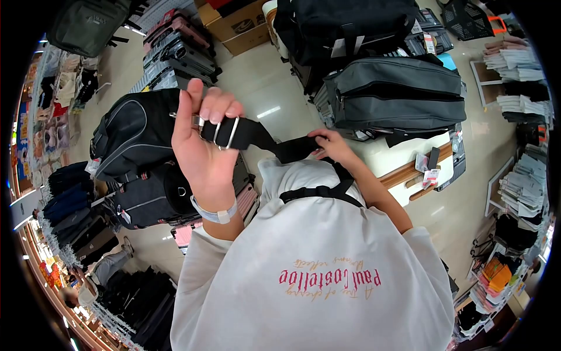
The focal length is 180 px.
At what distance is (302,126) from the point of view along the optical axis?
129.7 cm

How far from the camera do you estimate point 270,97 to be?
125.0cm

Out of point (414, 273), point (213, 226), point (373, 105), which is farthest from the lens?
point (373, 105)

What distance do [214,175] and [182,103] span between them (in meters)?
0.091

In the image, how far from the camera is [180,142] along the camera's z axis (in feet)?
0.542

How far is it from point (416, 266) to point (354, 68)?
0.413 meters

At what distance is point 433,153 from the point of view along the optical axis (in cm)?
53.8

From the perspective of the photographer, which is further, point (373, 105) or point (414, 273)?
point (373, 105)

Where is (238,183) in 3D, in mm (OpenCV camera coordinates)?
(-312, 79, 1142)

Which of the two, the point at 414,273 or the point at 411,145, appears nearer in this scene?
the point at 414,273

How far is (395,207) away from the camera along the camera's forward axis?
350 mm

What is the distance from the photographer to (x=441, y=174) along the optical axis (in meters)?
0.579

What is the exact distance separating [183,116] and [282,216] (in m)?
0.203

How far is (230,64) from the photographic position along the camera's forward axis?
1.157 metres

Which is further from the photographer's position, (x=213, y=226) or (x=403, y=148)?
(x=403, y=148)

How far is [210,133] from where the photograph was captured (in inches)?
7.48

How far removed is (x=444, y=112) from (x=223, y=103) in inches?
22.19

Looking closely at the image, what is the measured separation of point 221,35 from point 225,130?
0.990m

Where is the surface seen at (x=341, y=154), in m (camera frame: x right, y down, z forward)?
(0.131, -0.038, 0.411)

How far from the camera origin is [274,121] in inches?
51.13

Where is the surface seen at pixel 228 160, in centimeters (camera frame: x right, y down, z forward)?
(-6.8, -1.2, 20.6)

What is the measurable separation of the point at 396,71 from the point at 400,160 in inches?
13.75

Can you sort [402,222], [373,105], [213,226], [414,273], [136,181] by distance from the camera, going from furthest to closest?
1. [136,181]
2. [373,105]
3. [402,222]
4. [213,226]
5. [414,273]
